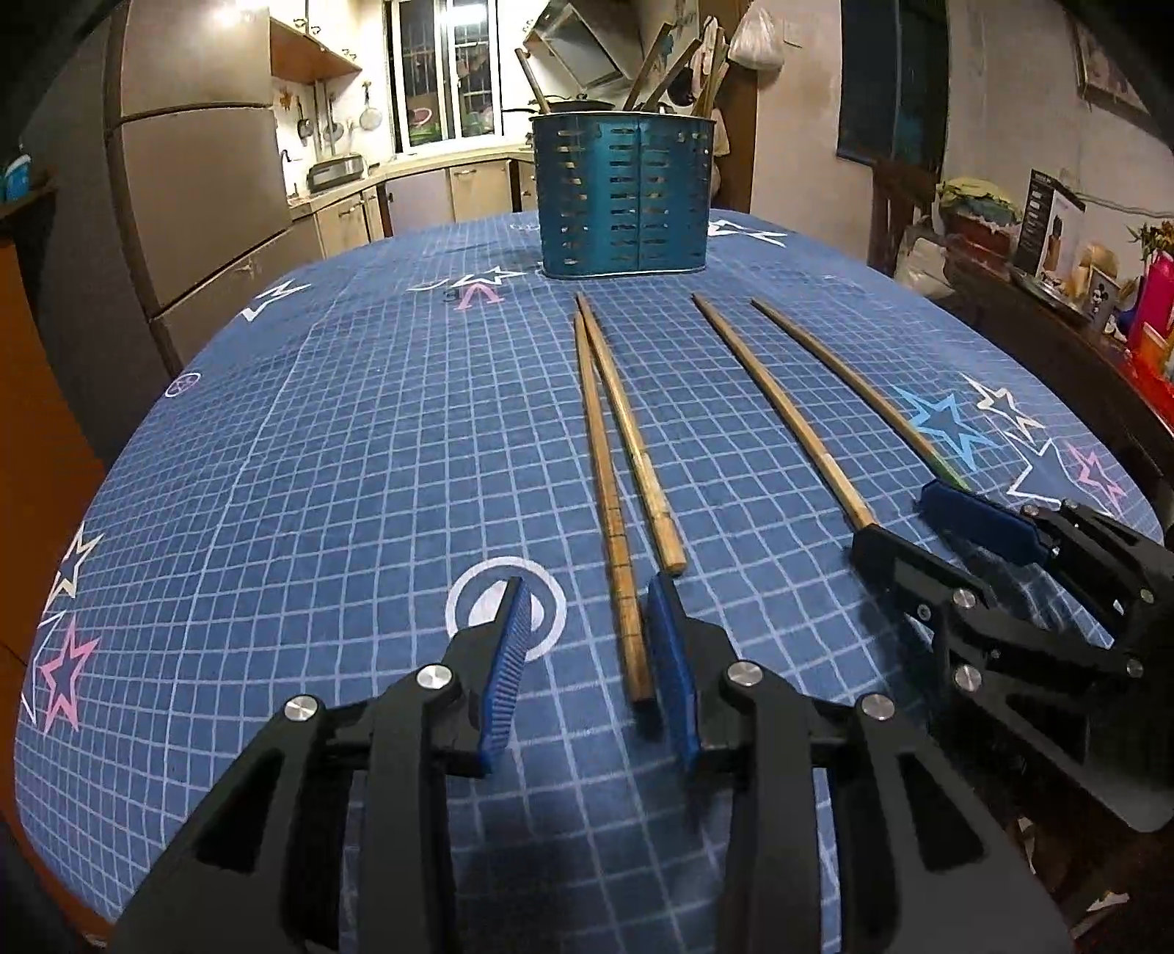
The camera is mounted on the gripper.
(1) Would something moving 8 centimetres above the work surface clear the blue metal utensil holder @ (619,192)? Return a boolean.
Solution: false
